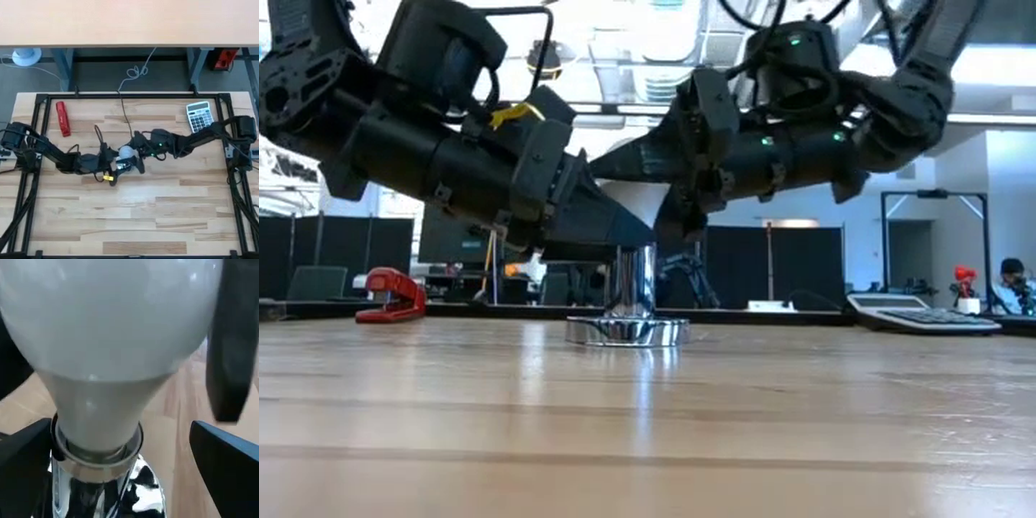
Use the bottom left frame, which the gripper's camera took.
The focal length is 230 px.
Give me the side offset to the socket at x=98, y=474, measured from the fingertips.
1.1 cm to the left

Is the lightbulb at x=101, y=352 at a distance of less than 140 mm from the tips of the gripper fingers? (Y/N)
Y

